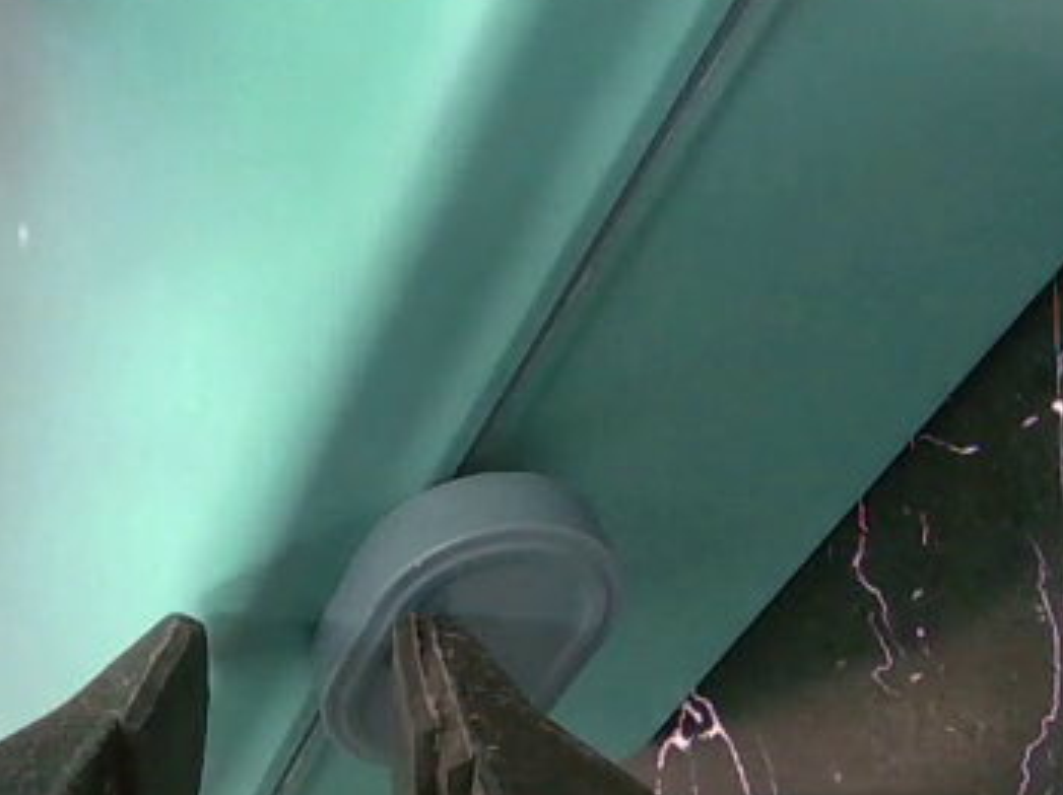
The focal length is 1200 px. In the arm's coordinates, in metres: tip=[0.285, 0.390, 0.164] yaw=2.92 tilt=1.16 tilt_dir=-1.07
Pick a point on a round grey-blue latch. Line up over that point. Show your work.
Round grey-blue latch: pixel (504, 552)
Spot straight below the gripper: (337, 630)
Gap right in the picture: about 0.018 m
Gap up in the picture: about 0.011 m
Picture right, in the arm's axes = (cos(yaw), sin(yaw)) = (cos(2.92), sin(2.92)) = (-0.976, 0.220)
Picture up, in the arm's axes = (-sin(yaw), cos(yaw)) = (-0.220, -0.976)
Move = gap right * picture right + gap up * picture up = 0.018 * (-0.976, 0.220) + 0.011 * (-0.220, -0.976) = (-0.020, -0.007) m
Target = tip + move = (0.285, 0.390) + (-0.020, -0.007) = (0.265, 0.383) m
Length of the move = sqrt((-0.020)^2 + (-0.007)^2) = 0.021 m
Already lined up (within 0.02 m)? 0.021 >= 0.02, so no
